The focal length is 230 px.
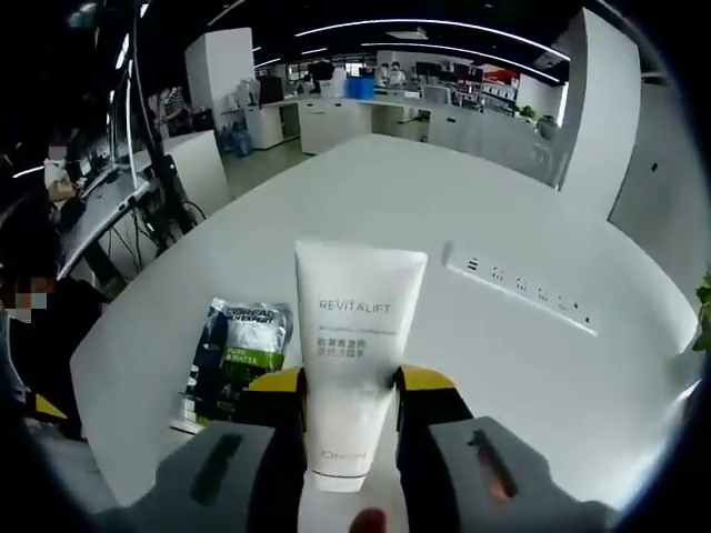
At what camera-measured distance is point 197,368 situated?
0.20 m

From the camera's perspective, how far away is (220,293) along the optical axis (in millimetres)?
278

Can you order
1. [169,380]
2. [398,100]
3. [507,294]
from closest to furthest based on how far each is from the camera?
[169,380] < [507,294] < [398,100]

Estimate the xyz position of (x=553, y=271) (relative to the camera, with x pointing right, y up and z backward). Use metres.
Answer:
(0.339, -0.010, -0.289)

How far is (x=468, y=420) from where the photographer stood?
0.195ft

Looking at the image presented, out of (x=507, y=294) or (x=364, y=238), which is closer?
(x=507, y=294)

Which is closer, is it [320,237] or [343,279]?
[343,279]

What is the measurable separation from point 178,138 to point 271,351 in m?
2.49

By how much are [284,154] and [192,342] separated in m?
3.02

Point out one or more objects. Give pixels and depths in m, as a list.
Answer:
- green sachet [239, 355]: 0.213 m
- tabletop [533, 378]: 0.180 m
- white tube [353, 355]: 0.094 m

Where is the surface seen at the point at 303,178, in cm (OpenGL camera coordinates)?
(-11.8, 20.5, -51.4)

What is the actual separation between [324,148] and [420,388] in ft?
9.14

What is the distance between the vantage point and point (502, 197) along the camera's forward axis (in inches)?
18.07

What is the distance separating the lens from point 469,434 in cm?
5.0

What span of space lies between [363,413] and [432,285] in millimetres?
206

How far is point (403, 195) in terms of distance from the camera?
0.44 meters

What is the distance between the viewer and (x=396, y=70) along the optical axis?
3.67 m

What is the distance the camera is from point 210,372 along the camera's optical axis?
0.20 m
